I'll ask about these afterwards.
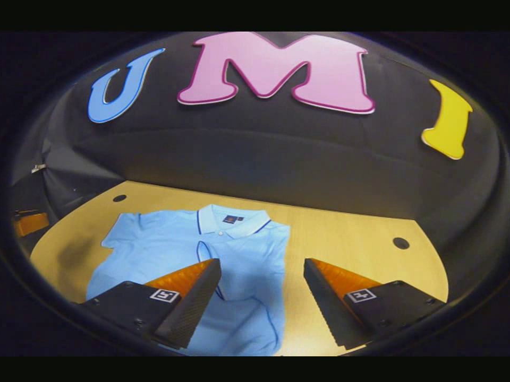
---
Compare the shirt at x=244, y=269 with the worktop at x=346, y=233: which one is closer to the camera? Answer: the shirt
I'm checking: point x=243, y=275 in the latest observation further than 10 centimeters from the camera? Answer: yep
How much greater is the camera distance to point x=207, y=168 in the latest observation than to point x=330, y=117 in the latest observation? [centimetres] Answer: approx. 15.6 centimeters
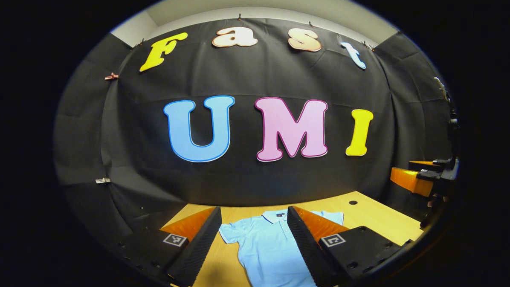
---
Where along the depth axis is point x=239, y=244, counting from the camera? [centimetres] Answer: approx. 38.1 centimeters
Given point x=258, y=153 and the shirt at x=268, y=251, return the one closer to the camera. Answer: the shirt at x=268, y=251
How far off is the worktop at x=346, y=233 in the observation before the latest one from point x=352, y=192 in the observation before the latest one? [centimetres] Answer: approx. 12.2 centimeters
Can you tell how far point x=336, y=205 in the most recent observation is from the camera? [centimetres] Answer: approx. 58.5 centimeters
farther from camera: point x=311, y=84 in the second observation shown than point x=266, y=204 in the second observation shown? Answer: nope
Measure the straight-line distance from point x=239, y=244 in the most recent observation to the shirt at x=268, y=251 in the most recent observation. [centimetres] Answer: approx. 11.7 centimeters
